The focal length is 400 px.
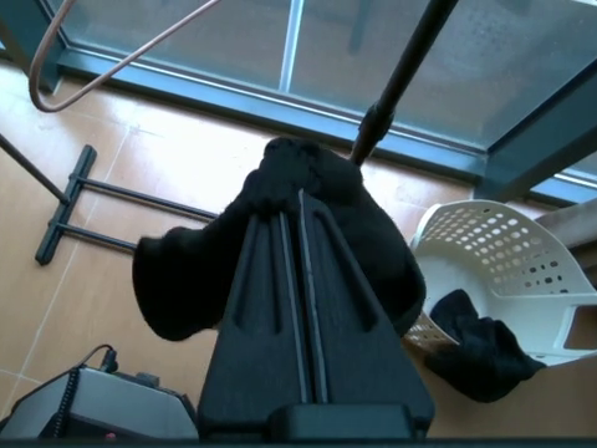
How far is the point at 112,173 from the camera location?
1250mm

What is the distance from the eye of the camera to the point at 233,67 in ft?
4.50

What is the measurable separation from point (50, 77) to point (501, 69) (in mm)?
1405

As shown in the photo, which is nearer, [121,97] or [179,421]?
[179,421]

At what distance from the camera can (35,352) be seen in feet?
3.45

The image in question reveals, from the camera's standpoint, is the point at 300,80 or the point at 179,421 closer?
the point at 179,421

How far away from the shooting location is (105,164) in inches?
49.45

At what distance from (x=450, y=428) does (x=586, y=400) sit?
1.344ft

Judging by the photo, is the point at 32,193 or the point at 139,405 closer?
the point at 139,405

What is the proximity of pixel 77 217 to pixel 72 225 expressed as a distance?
0.03 metres

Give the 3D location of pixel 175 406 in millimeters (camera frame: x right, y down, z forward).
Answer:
(-258, 384, 820)

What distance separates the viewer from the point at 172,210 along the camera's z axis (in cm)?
124.4

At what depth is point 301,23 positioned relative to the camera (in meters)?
1.15

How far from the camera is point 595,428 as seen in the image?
1.19 m

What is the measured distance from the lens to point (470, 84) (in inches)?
46.17

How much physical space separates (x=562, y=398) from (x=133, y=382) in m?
1.17

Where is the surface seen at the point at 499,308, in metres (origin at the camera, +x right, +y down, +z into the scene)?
(0.558, 0.235, 1.179)

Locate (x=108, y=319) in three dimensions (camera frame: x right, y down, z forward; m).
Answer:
(-0.553, 0.278, 1.118)

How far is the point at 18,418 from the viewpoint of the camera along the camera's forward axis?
2.585 feet

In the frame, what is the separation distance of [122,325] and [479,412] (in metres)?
1.04

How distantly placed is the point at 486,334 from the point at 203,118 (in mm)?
1050
